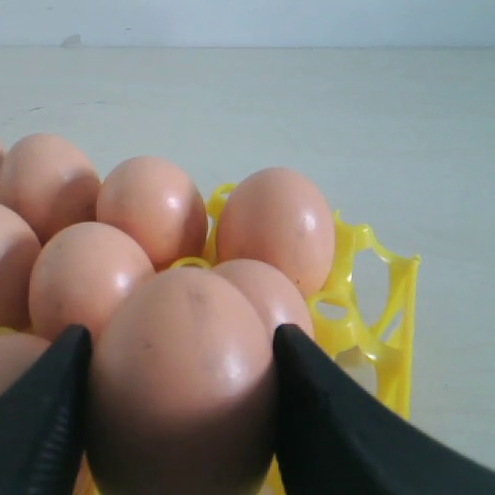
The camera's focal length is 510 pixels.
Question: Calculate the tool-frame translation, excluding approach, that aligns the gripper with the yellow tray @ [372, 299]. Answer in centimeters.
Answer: right 8.4 centimetres, then down 3.7 centimetres

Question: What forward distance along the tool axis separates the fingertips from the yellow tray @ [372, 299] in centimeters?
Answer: roughly 9.7 centimetres

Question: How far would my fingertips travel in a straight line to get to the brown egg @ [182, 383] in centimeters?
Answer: roughly 3.1 centimetres

